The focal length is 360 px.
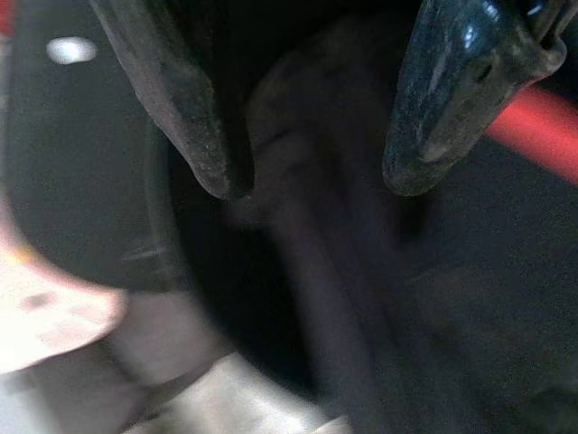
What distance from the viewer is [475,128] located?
2.65 inches

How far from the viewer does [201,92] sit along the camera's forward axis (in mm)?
60

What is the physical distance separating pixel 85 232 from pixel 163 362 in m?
0.541

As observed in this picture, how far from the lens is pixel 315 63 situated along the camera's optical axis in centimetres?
29.6

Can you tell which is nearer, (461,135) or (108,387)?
(461,135)

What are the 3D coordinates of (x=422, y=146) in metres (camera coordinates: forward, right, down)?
(0.076, 0.028, -0.016)

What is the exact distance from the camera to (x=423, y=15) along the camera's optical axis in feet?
0.218

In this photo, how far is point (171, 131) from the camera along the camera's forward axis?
0.070 meters

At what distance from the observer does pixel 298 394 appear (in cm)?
24.2

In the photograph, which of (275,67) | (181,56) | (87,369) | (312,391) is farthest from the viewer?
(87,369)

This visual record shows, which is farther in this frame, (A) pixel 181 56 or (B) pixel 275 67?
(B) pixel 275 67

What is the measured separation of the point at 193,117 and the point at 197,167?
1.8 cm

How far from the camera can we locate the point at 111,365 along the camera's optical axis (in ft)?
2.905

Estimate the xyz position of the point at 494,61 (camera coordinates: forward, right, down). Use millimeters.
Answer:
(57, 32, -25)

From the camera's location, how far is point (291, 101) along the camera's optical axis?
313 mm

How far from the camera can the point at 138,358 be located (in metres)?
0.849

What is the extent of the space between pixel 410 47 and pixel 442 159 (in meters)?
0.024

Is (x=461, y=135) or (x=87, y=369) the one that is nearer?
(x=461, y=135)

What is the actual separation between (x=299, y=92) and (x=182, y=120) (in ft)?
0.857

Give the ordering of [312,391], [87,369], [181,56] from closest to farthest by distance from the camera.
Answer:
[181,56]
[312,391]
[87,369]

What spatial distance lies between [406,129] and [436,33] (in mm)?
21

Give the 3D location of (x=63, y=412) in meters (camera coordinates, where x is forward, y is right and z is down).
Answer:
(0.861, -0.546, 0.463)
